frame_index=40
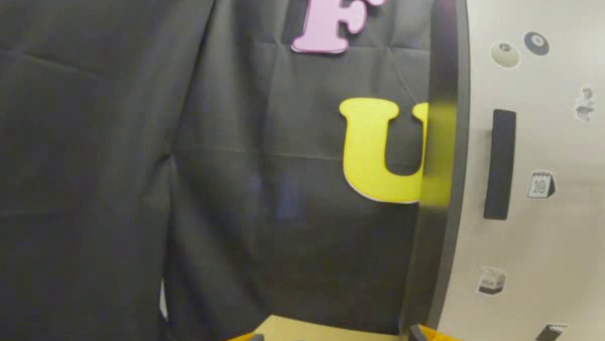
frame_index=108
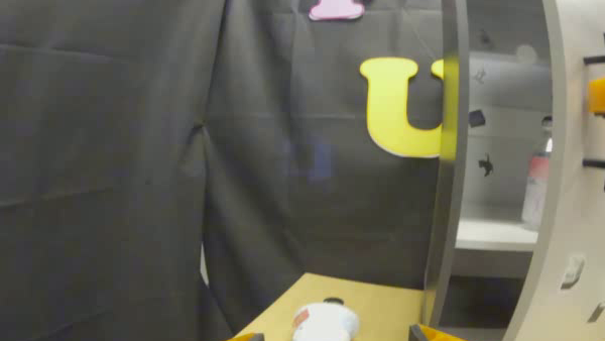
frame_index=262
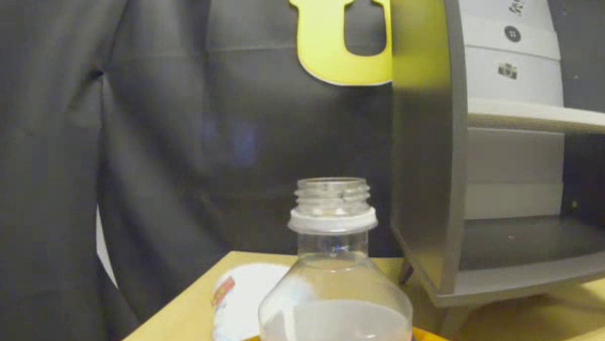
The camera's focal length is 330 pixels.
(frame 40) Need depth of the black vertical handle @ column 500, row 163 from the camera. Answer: 34.3 cm
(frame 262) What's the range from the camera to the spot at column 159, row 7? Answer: 79.2 cm
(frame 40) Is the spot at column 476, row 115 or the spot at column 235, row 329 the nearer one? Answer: the spot at column 476, row 115
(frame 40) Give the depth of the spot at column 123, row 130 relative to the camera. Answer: 87.7 cm
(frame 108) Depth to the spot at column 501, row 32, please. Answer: 24.4 cm
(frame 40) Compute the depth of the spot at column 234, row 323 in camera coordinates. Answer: 88.4 cm
